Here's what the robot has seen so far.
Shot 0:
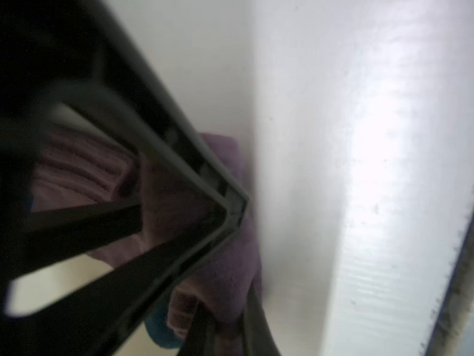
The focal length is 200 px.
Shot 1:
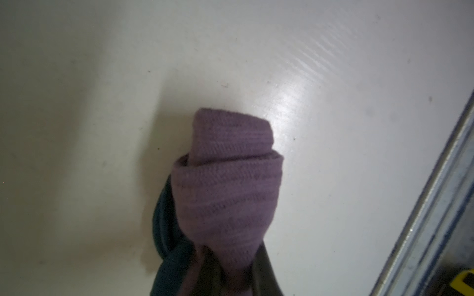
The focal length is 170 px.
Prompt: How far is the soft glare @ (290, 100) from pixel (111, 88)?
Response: 10.6 centimeters

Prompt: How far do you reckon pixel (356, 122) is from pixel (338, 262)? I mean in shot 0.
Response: 5.6 centimeters

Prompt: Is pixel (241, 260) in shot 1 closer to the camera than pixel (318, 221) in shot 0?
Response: yes

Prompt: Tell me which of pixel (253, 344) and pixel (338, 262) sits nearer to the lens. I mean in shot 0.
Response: pixel (253, 344)

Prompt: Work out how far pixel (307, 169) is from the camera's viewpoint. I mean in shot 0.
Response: 8.4 centimeters

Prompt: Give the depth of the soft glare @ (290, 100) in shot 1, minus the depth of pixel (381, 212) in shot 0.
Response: 3.3 centimeters

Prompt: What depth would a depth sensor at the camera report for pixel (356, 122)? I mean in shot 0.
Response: 7.5 centimeters

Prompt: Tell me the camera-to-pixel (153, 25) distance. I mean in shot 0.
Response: 8.6 centimeters

